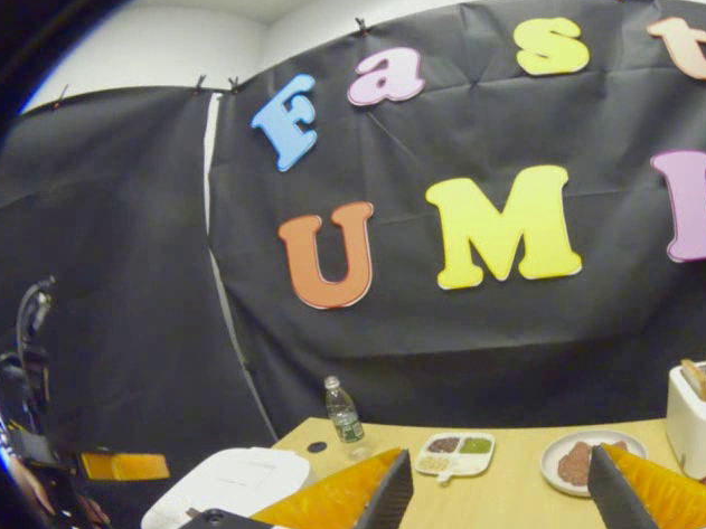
Does the surface at (476, 438) appear closer to the camera than the surface at (532, 84) in this picture? -> Yep.
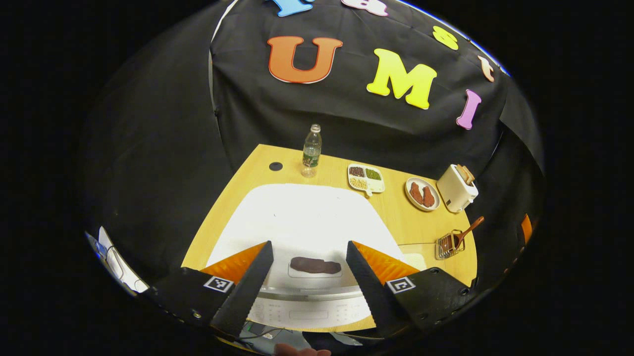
Does the surface at (218, 144) appear closer to the camera than the surface at (312, 94) in this picture? -> Nope.
